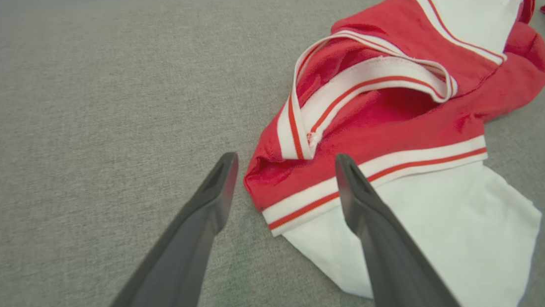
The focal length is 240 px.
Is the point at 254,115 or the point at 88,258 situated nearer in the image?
the point at 88,258

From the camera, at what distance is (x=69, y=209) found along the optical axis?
0.137 meters

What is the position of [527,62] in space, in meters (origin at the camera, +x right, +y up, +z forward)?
(0.226, 0.081, 0.196)

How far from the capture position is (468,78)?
0.177 meters

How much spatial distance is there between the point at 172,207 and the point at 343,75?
0.143 m

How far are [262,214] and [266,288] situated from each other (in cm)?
3.8

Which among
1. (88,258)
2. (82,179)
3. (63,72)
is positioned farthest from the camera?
(63,72)

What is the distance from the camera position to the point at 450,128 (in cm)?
16.7

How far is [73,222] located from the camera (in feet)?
0.438

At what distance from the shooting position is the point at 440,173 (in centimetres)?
15.6

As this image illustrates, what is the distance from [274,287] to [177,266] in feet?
0.253

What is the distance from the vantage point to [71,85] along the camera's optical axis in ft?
0.617

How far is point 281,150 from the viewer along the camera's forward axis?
138mm

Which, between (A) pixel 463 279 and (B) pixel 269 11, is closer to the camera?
(A) pixel 463 279

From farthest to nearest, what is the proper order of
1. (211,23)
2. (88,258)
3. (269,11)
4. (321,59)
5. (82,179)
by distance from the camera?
(269,11)
(211,23)
(321,59)
(82,179)
(88,258)

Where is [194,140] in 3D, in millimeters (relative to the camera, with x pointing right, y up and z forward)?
(-53, 9, 164)

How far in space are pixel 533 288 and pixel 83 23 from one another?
1.412 ft

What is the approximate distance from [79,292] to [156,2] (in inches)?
11.69

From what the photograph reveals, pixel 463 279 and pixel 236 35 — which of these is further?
pixel 236 35

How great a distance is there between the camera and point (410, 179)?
0.499ft

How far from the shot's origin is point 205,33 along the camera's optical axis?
9.23 inches

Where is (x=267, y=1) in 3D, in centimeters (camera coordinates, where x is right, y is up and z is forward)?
(-0.6, 18.2, 28.3)

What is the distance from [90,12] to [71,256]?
0.268 meters
